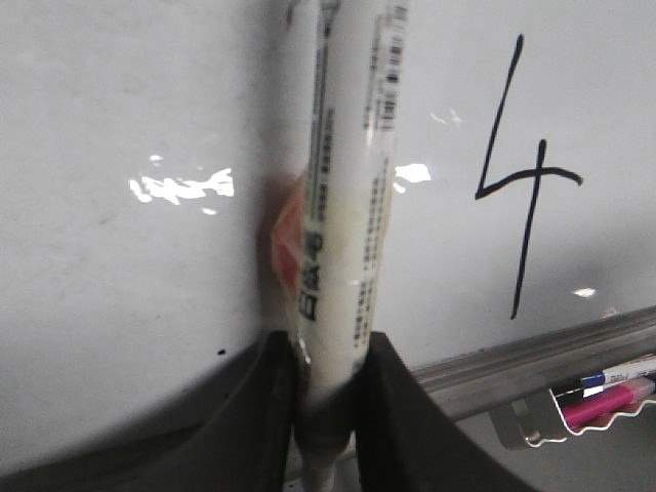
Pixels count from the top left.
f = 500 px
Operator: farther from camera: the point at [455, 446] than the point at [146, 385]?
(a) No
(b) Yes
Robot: a
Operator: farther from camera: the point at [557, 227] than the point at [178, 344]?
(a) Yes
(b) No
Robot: a
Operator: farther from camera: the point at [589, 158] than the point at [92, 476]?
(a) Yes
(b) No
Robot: a
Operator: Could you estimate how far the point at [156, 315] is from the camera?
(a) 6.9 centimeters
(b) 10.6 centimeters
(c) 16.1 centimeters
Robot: b
